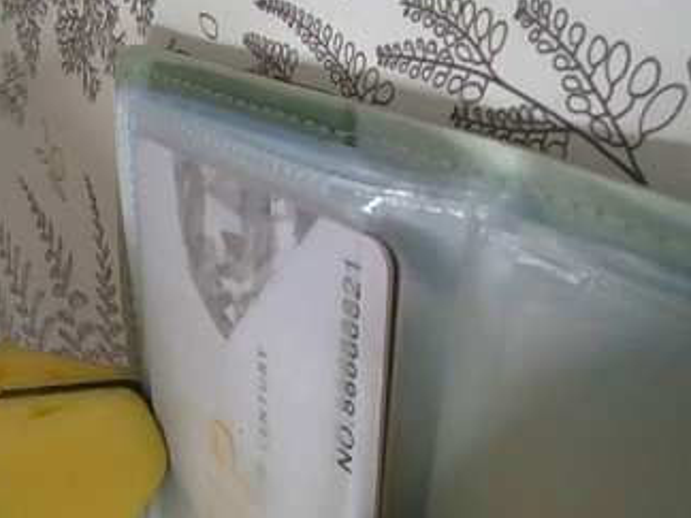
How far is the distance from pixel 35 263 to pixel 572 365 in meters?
0.158

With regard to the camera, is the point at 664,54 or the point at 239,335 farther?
the point at 239,335

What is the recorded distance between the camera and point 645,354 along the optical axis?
0.228ft

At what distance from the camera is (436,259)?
0.088m

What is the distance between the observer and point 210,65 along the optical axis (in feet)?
0.397

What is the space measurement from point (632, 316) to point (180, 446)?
0.316ft

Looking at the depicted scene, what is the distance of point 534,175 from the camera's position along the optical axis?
0.076m

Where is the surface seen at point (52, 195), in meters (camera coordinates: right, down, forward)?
(-0.064, -0.014, 0.184)

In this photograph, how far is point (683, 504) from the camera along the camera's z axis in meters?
0.069

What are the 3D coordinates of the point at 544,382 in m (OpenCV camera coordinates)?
(0.019, 0.012, 0.079)

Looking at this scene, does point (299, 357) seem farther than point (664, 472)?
Yes

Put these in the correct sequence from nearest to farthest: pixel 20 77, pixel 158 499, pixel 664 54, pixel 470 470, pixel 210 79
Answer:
pixel 664 54 → pixel 470 470 → pixel 210 79 → pixel 158 499 → pixel 20 77

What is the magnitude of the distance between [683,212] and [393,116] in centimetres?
3.6

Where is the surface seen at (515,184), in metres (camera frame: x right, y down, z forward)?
(0.016, -0.007, 0.078)

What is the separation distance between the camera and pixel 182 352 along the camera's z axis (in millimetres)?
139

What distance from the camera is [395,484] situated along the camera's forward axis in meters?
0.100

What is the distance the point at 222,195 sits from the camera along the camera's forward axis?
120 millimetres

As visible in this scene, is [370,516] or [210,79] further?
[210,79]

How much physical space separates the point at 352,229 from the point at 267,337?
2.6 centimetres

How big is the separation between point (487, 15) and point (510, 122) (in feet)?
0.035

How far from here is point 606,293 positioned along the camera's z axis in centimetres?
7.2

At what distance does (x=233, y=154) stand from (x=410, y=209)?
0.117ft

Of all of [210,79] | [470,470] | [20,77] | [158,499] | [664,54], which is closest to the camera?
[664,54]
